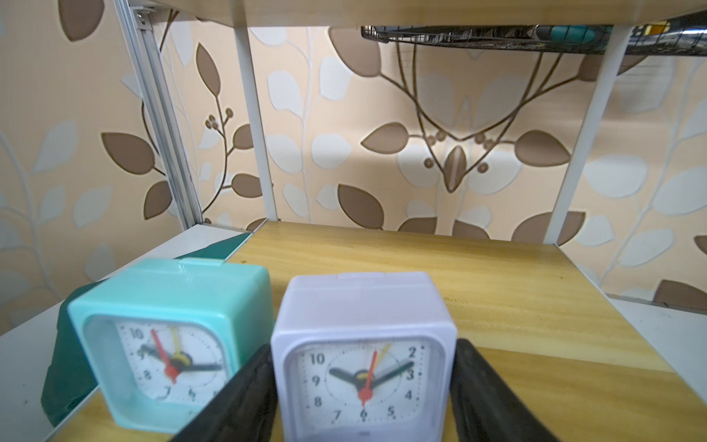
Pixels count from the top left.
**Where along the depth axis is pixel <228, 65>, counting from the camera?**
about 47.2 cm

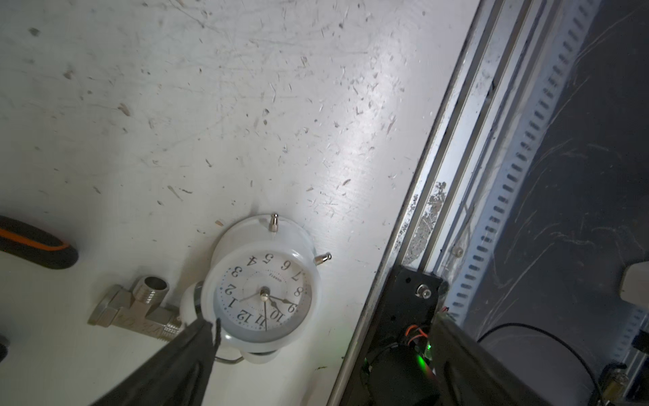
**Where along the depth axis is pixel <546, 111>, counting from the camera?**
about 23.6 cm

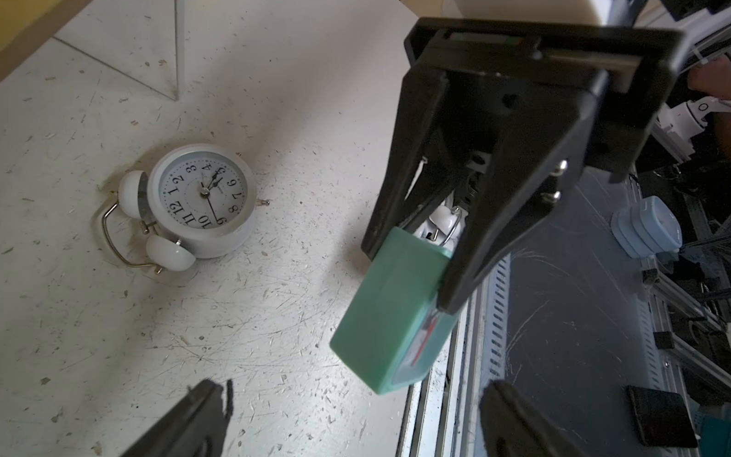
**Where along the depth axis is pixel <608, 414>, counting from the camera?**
about 45.8 cm

